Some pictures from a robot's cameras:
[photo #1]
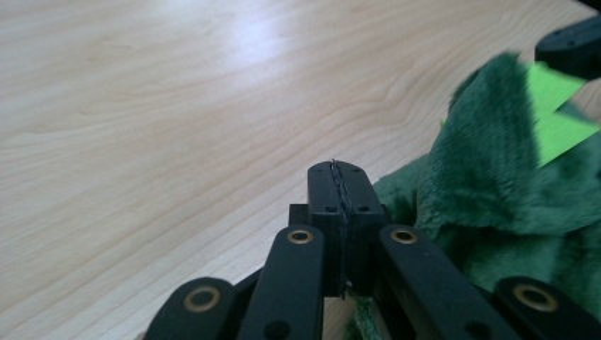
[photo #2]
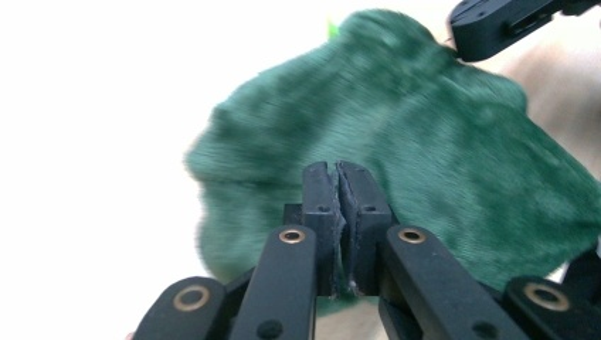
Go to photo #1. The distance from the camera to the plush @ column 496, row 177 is 3.9 inches.
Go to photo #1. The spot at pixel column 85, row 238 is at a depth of 6.5 inches.
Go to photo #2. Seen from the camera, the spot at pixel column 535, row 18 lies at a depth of 5.4 inches.
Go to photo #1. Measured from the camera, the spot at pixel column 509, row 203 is 4.3 inches away.
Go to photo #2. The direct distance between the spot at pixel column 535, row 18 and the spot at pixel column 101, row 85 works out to 9.9 inches.
